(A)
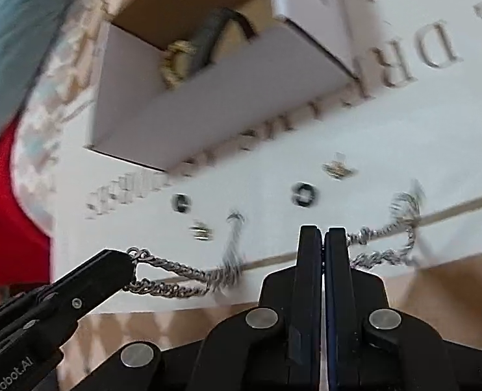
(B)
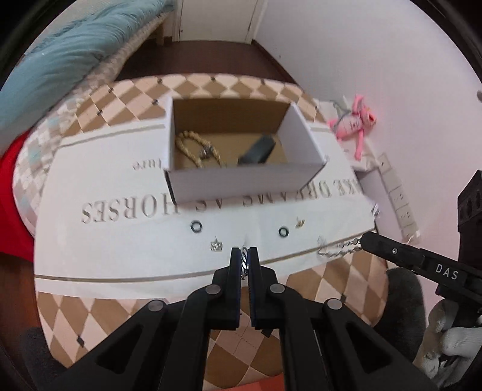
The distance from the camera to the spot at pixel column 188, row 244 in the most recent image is 19.8 centimeters.
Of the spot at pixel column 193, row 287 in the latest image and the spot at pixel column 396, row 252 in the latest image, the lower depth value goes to the spot at pixel column 396, row 252 in the latest image.
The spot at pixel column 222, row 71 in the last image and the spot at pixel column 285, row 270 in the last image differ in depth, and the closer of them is the spot at pixel column 285, row 270 in the last image.
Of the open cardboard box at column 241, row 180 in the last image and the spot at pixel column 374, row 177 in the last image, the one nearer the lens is the open cardboard box at column 241, row 180 in the last image.
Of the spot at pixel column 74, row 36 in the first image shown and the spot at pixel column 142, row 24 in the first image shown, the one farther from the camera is the spot at pixel column 74, row 36 in the first image shown.
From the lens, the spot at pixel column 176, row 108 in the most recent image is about 21.1 centimeters away.
